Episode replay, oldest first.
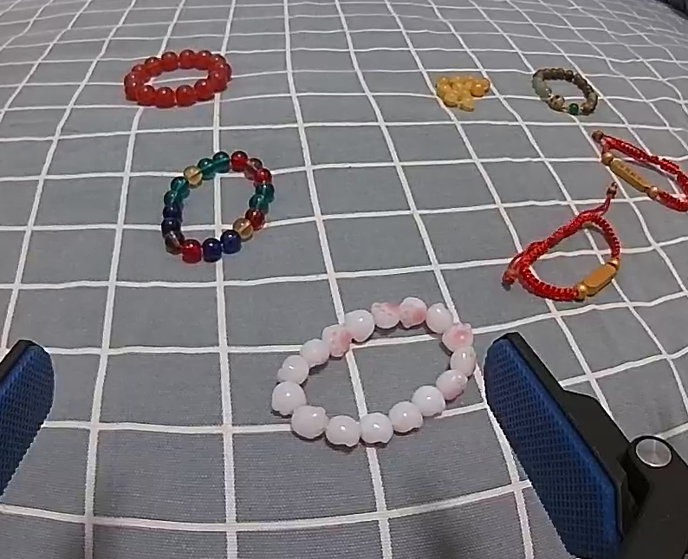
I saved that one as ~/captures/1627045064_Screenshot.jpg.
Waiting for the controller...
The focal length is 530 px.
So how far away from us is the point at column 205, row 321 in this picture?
The distance between the lens and the point at column 205, row 321 is 21.9 cm.
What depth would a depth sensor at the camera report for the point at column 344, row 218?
Along the camera's viewing axis, the point at column 344, row 218 is 26.6 cm out.
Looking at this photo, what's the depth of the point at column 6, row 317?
The camera sees the point at column 6, row 317 at a depth of 20.8 cm.
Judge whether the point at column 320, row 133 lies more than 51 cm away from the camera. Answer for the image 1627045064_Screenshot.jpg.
No.
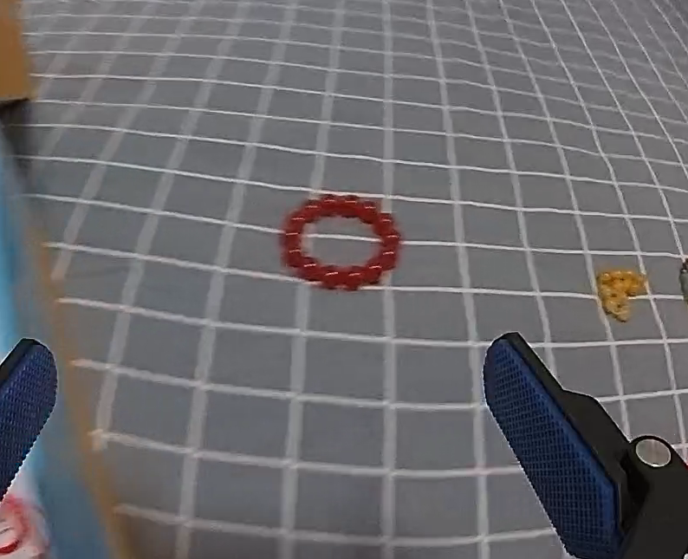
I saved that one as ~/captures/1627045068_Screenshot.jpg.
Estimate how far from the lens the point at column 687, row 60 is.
The distance from the camera to the point at column 687, row 60 is 57.3 cm.
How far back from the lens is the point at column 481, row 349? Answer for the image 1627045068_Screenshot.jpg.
In camera coordinates, the point at column 481, row 349 has a depth of 30.7 cm.
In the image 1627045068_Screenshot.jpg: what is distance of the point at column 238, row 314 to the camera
The point at column 238, row 314 lies at roughly 29.8 cm from the camera.
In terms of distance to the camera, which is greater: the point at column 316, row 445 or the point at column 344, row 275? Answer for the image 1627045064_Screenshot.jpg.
Of the point at column 316, row 445 and the point at column 344, row 275, the one sitting further away is the point at column 344, row 275.
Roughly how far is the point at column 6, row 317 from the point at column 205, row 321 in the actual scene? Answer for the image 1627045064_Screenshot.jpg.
As the crow flies, the point at column 6, row 317 to the point at column 205, row 321 is 9.5 cm.
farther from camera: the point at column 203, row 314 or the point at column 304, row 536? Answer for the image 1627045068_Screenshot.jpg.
Of the point at column 203, row 314 and the point at column 304, row 536, the more distant from the viewpoint is the point at column 203, row 314.
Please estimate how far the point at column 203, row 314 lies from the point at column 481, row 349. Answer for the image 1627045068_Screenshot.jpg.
The straight-line distance between the point at column 203, row 314 and the point at column 481, row 349 is 16.2 cm.
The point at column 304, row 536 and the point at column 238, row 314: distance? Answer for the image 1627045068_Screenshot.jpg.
The point at column 304, row 536 and the point at column 238, row 314 sit about 12.9 cm from each other.
